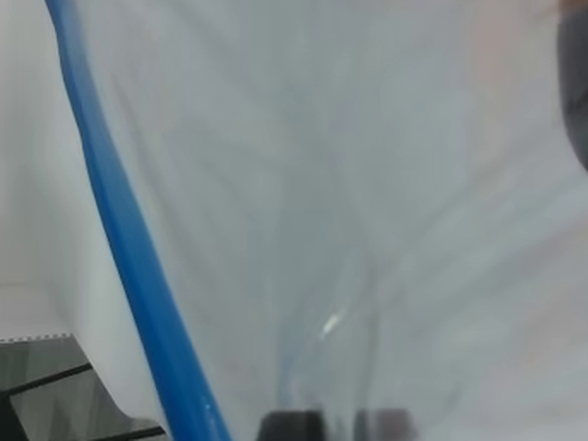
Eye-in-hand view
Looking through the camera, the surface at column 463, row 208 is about 0.325 metres away.
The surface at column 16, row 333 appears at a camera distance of 1.721 metres.
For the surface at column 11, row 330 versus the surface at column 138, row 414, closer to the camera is the surface at column 138, row 414.
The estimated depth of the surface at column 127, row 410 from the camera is 0.582 metres.
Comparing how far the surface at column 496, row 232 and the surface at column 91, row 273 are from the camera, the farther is the surface at column 91, row 273.
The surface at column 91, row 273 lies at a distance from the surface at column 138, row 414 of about 0.099 metres.
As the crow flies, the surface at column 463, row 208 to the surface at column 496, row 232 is 0.017 metres.
